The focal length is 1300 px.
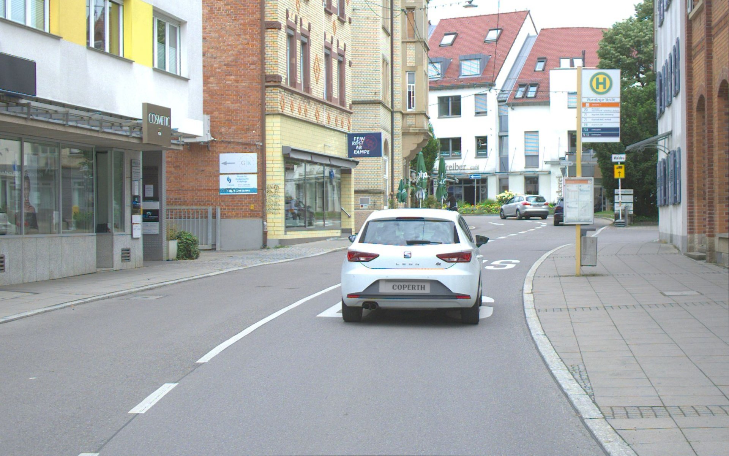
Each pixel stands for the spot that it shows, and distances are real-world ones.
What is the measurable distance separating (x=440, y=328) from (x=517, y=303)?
3.79m

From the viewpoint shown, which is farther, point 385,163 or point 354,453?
point 385,163

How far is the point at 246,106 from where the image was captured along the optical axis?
3994cm

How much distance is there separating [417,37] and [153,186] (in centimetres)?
3358

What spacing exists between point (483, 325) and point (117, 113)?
1333 cm

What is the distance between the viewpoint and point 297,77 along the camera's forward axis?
40.5 metres

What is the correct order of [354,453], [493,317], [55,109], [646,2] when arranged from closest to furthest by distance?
[354,453], [493,317], [55,109], [646,2]

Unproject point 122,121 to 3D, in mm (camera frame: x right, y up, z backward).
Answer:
(-4674, 1982, -25417)

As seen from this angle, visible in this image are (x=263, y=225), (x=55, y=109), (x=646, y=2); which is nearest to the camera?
(x=55, y=109)

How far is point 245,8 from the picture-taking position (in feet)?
131

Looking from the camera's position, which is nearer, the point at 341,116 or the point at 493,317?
the point at 493,317

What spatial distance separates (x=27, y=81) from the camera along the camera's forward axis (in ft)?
67.7

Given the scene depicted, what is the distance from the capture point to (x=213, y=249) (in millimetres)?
34477

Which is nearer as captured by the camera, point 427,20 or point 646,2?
point 427,20

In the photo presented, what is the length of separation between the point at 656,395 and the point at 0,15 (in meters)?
14.7

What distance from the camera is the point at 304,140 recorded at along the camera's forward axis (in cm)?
4113

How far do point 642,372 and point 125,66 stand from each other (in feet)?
57.9

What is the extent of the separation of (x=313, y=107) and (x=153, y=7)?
14.2 metres

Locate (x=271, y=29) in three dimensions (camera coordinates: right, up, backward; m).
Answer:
(-2.76, 5.88, -39.76)

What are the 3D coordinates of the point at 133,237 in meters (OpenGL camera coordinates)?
(-4.90, -0.30, -27.86)

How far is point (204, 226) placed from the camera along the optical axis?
1583 inches

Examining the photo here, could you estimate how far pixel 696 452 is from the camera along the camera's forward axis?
26.7ft

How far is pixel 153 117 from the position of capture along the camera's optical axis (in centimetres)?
2895
